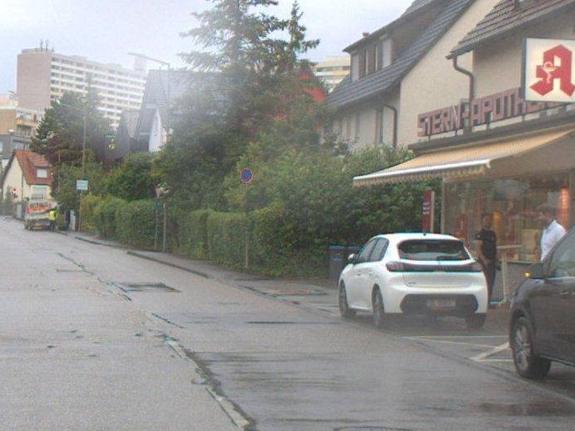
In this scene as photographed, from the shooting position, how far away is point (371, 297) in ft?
73.2

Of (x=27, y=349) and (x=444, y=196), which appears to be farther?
(x=444, y=196)

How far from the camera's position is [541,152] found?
26.7 meters

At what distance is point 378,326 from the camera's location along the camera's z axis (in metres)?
20.9

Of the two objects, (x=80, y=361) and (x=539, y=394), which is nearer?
(x=539, y=394)

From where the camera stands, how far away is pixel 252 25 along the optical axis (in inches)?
2238

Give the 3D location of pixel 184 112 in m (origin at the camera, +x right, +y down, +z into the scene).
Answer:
(-4.40, -4.18, 57.00)

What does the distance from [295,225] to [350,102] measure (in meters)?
11.2

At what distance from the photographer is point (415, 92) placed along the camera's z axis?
4408 centimetres

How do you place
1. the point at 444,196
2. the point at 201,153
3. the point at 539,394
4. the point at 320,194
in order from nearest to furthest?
1. the point at 539,394
2. the point at 444,196
3. the point at 320,194
4. the point at 201,153

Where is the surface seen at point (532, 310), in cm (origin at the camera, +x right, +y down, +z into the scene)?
(258, 96, 1465)

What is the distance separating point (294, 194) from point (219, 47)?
21.1m

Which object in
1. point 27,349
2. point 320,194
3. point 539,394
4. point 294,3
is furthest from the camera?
point 294,3

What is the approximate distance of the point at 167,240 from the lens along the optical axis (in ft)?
198

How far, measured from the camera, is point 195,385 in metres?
13.1

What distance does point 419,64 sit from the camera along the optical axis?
44108 millimetres

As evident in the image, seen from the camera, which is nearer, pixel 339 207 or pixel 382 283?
pixel 382 283

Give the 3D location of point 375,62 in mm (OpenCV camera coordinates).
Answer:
(3177, -5370, 49865)

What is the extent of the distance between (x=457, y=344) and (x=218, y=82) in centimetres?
4264

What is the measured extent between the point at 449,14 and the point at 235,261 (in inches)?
417

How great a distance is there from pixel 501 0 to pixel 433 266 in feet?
55.9

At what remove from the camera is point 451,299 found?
831 inches

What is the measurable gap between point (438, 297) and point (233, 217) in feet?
73.9
